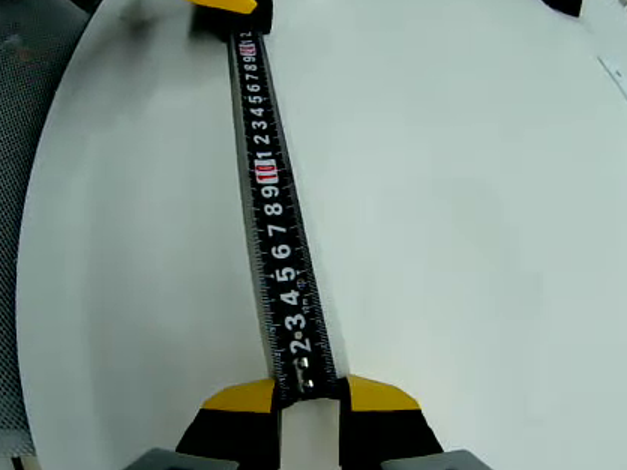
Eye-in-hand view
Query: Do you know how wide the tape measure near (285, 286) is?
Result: Approx. 0.022m
